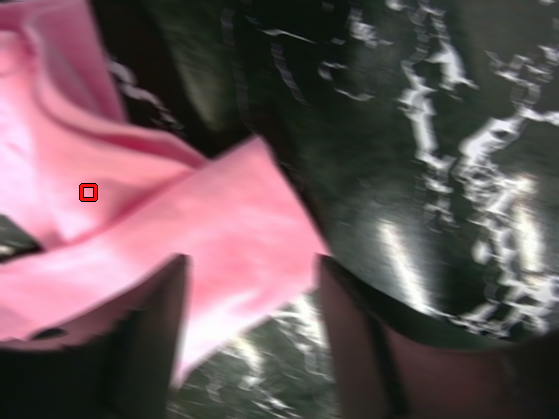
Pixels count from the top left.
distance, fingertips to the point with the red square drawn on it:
8.1 cm.
